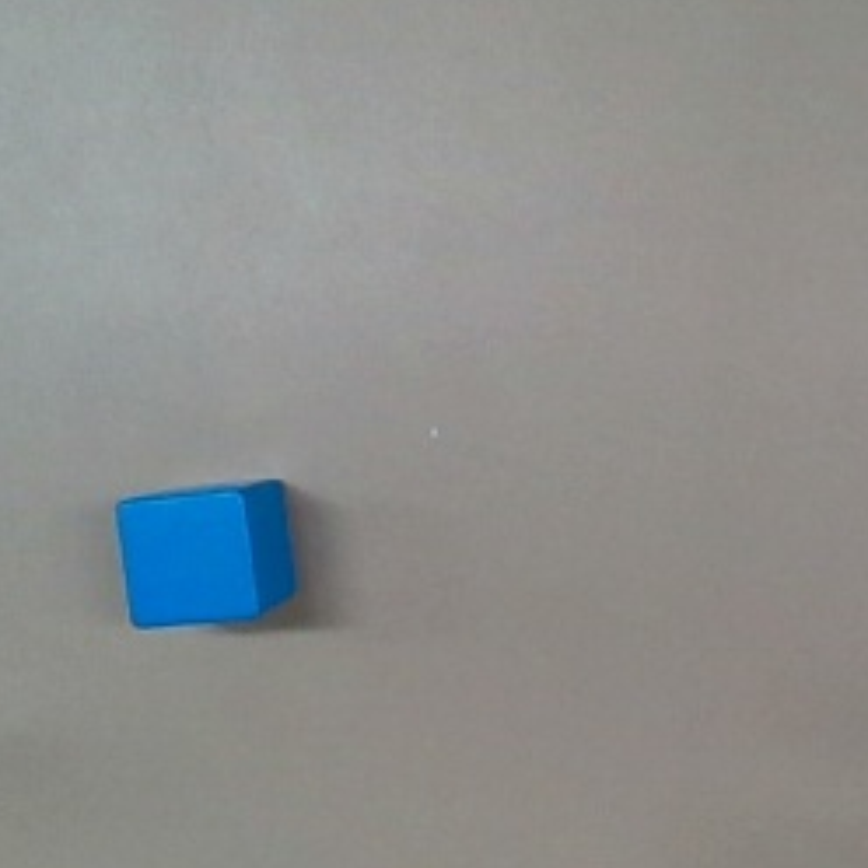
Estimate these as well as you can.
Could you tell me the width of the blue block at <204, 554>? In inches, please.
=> 2.6 inches.
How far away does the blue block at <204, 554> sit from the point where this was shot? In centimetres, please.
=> 50.0 centimetres.
